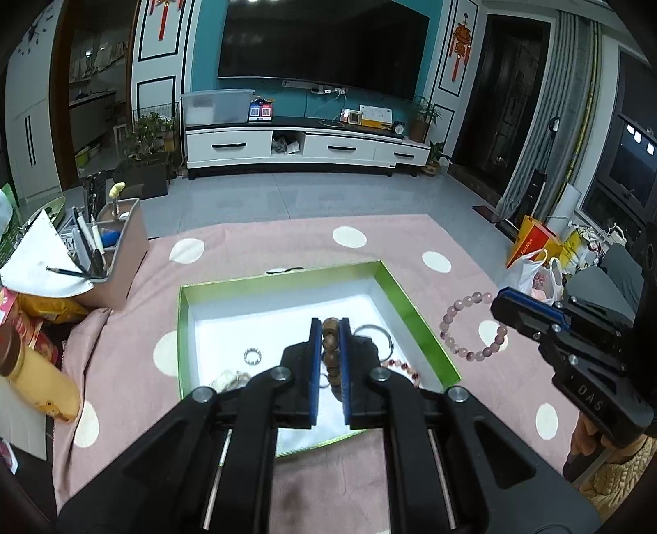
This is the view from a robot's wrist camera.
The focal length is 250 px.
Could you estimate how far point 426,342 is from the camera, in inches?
about 11.0in
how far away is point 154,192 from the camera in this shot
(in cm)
about 131.5cm
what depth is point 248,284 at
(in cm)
about 29.8cm
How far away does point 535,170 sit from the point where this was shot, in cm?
about 137.8cm
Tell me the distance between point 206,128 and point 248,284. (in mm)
about 1528mm
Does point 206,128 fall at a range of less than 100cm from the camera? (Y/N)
N
